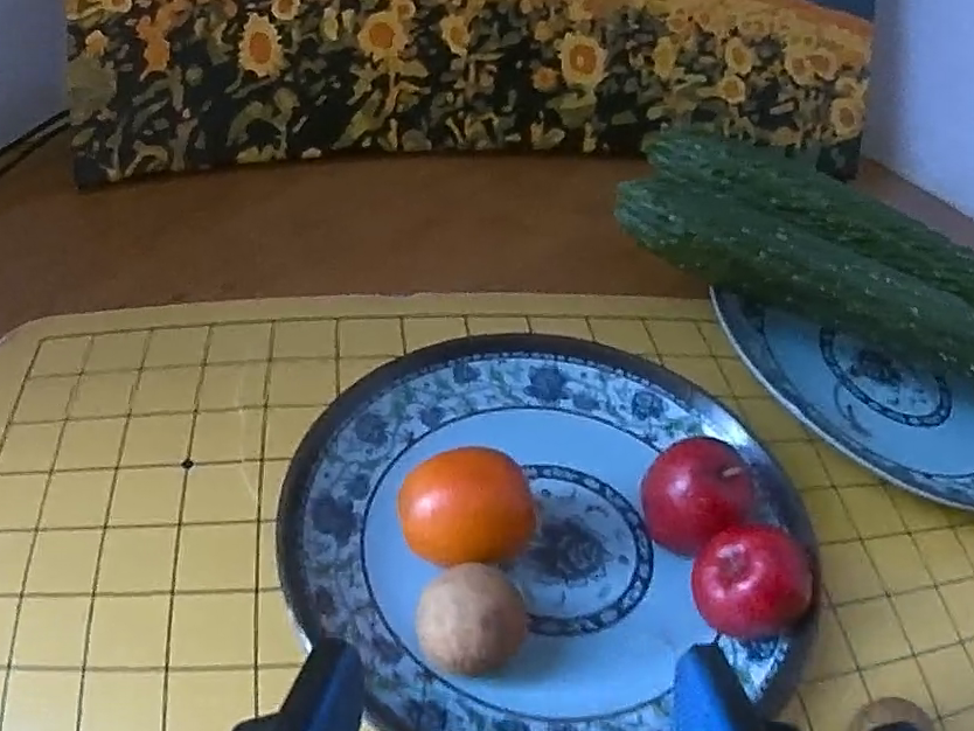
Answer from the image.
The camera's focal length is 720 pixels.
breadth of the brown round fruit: 25 millimeters
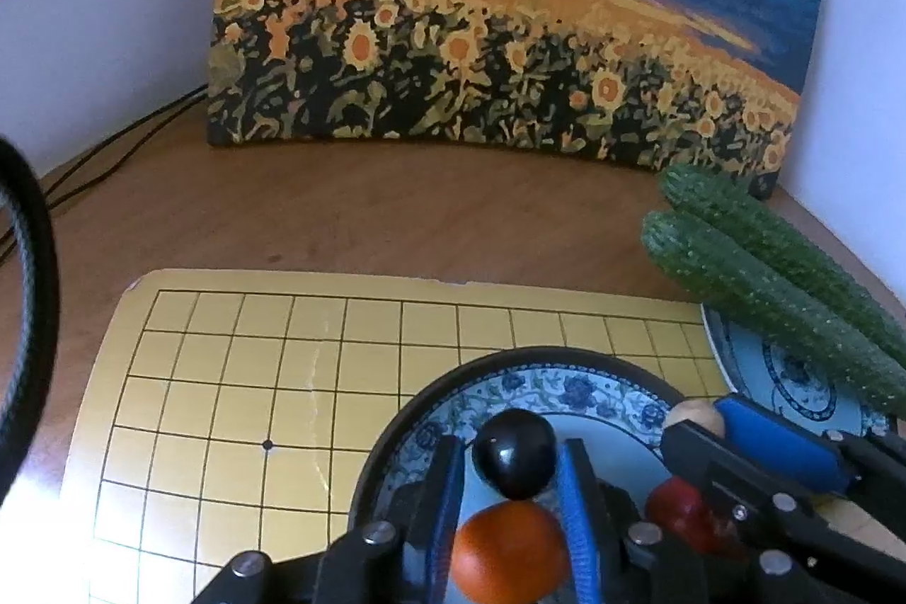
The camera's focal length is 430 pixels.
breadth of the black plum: 25 millimeters
